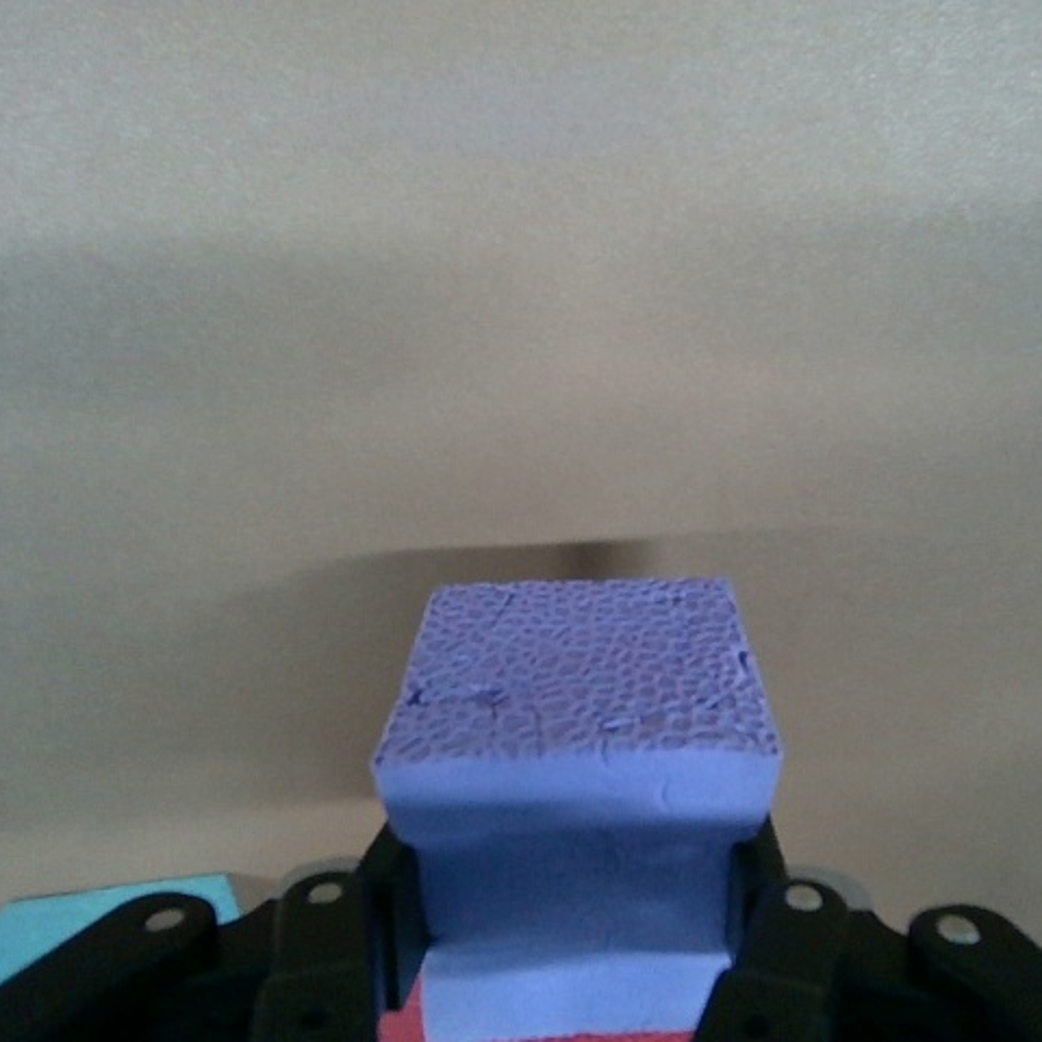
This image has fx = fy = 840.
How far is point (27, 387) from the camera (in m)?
0.186
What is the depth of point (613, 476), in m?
0.204
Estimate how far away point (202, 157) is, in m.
0.172
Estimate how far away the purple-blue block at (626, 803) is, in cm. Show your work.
Real size ≈ 5.8 cm
Opposite edges: (390, 818), (771, 794)
Size in the image = √((771 - 390)² + (818 - 794)²) = 382 px
Depth = focal length · real size / size in the image = 840 · 5.8 / 382 = 12.8 cm
